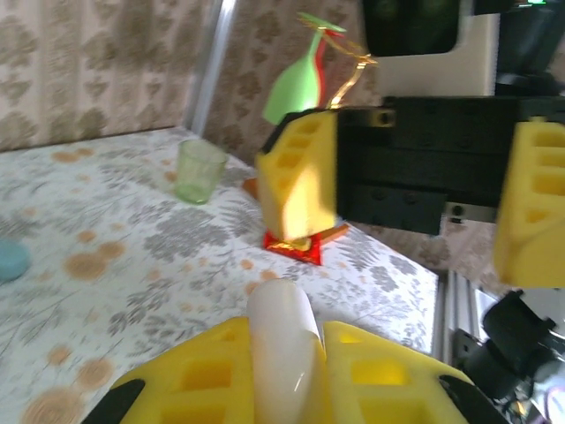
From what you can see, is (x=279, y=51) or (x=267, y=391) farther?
(x=279, y=51)

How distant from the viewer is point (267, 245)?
57.2cm

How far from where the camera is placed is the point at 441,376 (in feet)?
0.203

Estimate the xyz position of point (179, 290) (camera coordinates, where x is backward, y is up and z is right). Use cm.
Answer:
(-43.3, -9.8, -13.4)

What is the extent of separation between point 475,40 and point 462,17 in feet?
0.046

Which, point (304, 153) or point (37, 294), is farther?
point (37, 294)

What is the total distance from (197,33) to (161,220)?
0.487 metres

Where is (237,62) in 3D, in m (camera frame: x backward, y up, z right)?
(-0.823, 0.361, -0.114)

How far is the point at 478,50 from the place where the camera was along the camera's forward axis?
14.6cm

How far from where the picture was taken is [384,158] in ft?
0.571

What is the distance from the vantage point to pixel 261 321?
0.091 meters

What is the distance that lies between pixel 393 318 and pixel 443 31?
19.03 inches

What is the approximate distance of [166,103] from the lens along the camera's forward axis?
2.665 ft

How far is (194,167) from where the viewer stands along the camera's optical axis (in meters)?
0.556

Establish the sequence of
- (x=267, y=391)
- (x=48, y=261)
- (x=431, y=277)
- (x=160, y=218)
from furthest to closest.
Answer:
(x=431, y=277) > (x=160, y=218) > (x=48, y=261) > (x=267, y=391)

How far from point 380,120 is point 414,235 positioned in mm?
650

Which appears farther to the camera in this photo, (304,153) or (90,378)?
(90,378)

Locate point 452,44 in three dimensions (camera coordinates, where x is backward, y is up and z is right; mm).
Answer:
(-142, 70, 69)

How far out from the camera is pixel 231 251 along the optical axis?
1.758 feet

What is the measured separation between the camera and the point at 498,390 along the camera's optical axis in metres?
0.441

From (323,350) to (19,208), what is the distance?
51.2 cm

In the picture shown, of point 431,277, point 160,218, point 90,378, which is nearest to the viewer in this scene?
point 90,378

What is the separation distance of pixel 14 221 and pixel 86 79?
308 millimetres
